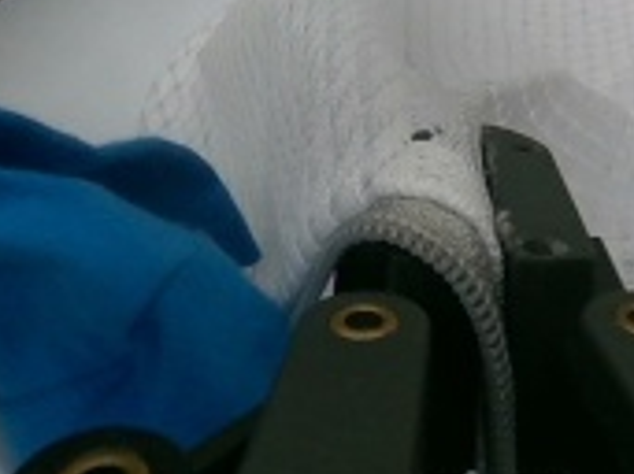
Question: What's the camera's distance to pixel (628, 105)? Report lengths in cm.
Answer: 21.0 cm

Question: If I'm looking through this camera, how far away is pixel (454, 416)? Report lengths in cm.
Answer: 8.6 cm

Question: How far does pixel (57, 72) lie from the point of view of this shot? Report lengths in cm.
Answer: 28.1 cm

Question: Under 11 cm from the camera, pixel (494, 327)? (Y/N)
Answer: Y

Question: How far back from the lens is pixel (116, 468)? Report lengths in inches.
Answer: 2.5 in

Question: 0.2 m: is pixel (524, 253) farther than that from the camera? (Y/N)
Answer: N

